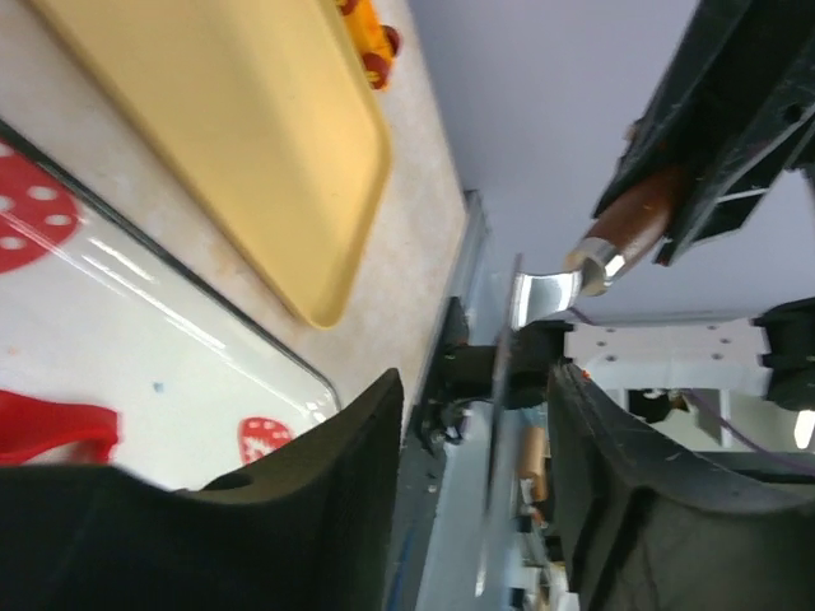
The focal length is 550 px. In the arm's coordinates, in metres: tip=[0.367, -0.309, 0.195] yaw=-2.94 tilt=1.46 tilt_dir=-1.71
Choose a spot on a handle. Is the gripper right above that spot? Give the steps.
Handle: pixel (629, 228)
Spot straight below the gripper: (34, 405)
Error right in the picture ≈ 0.058 m
Error up in the picture ≈ 0.067 m
Picture right, in the arm's axes = (cos(yaw), sin(yaw)) = (cos(-2.94), sin(-2.94)) = (-0.980, -0.200)
Picture up, in the arm's axes = (-sin(yaw), cos(yaw)) = (0.200, -0.980)
Move = error right × picture right + error up × picture up = 0.058 × (-0.980, -0.200) + 0.067 × (0.200, -0.980) = (-0.043, -0.077) m
New position = tip + move = (0.367, -0.309) + (-0.043, -0.077) = (0.324, -0.386) m
Distance to move = √((-0.043)² + (-0.077)²) = 0.088 m
Lined up (within 0.02 m)? 0.088 ≥ 0.02, so no
